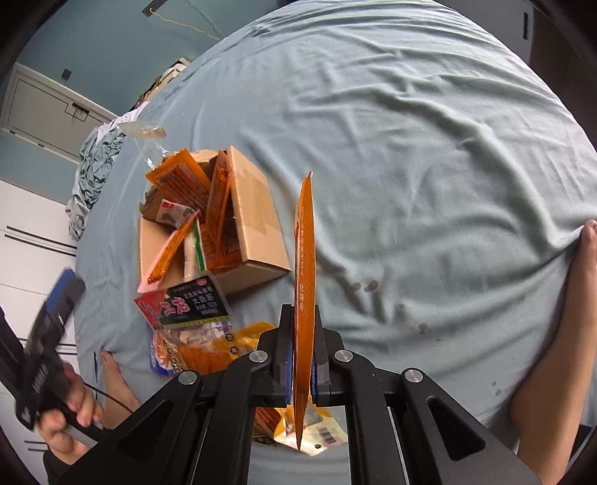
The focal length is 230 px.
How far does the spot at <458, 372> lie from the point of view of this shot? Round it. Answer in a sentence. -> The camera sees the spot at <458, 372> at a depth of 14 cm.
How far would I have to move to get from the spot at <418, 155> to the spot at <300, 50> in a straight line? Round it. Answer in a sentence. -> Going straight from the spot at <418, 155> to the spot at <300, 50> covers 31 cm.
In terms of depth, which comes first from the camera: the spot at <418, 155> or the spot at <188, 112>? Answer in a sentence. -> In the depth comparison of the spot at <418, 155> and the spot at <188, 112>, the closer one is the spot at <418, 155>.
In this image, is the spot at <300, 50> over 20 cm away from the camera? -> yes
Could you estimate how far the spot at <411, 426> is from the camera? Round it. Answer in a sentence. -> In this image, the depth of the spot at <411, 426> is roughly 5 cm.
